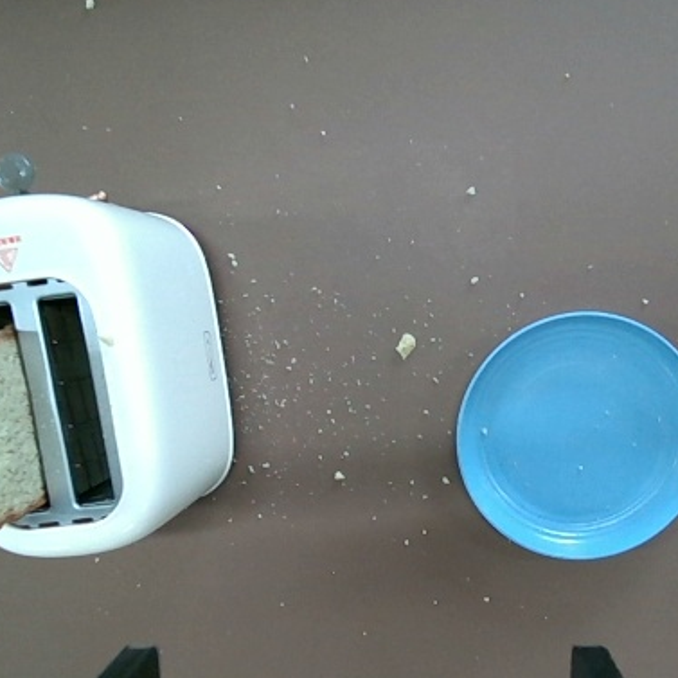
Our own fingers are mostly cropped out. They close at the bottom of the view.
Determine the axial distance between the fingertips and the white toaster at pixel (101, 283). 25.0 centimeters
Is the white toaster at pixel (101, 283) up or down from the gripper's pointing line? up
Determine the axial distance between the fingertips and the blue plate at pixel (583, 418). 39.9 centimeters
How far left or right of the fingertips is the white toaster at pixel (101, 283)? 17.1 centimeters to the left
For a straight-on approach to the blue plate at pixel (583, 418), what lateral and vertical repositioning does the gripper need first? 14.7 centimeters to the right, then 1.1 centimeters up
